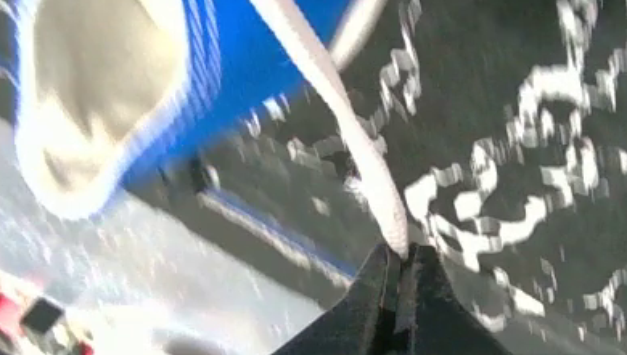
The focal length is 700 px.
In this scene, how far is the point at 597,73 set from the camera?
16.7 cm

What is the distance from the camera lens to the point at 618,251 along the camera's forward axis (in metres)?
0.22

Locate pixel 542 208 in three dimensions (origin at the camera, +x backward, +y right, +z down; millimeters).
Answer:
(-219, 75, 10)

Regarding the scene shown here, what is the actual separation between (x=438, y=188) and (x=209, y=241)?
6.90 inches

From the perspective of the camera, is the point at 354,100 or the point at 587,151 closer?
the point at 587,151

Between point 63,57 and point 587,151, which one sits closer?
point 63,57

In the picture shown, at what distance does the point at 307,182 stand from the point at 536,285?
99 mm

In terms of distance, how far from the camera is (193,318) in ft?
1.71

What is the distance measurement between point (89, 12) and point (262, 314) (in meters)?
0.32

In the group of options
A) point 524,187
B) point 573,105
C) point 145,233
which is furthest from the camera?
point 145,233

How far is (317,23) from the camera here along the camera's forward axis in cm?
14.1

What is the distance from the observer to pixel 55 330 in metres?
0.75

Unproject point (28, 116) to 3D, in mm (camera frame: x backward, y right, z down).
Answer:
(-168, -62, -14)

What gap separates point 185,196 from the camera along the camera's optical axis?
352mm

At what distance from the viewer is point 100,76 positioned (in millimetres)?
157

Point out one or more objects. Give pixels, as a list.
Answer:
- lace (338, 114)

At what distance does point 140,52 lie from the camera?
149mm
